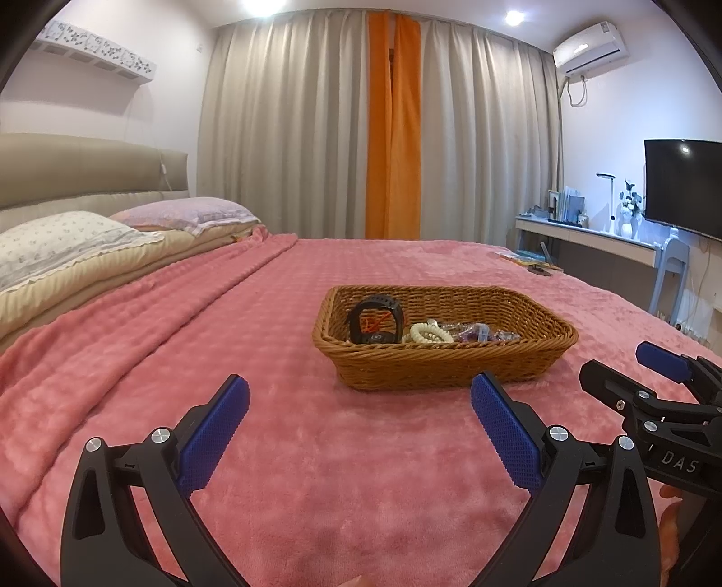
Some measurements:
(1) I'm wondering how far the pink blanket at [316, 473] is from the curtains at [316, 127]. Use cm.
Solution: The estimated distance from the pink blanket at [316, 473] to the curtains at [316, 127] is 214.1 cm.
(2) If you measured from the camera, would the wicker basket at [451, 366] or the curtains at [316, 127] be closer?
Solution: The nearer to the camera, of the wicker basket at [451, 366] and the curtains at [316, 127], is the wicker basket.
(3) Work out how far the wicker basket at [451, 366] is from the point at [281, 393]. Use cm.
Solution: The direct distance between the wicker basket at [451, 366] and the point at [281, 393] works out to 16.4 cm.
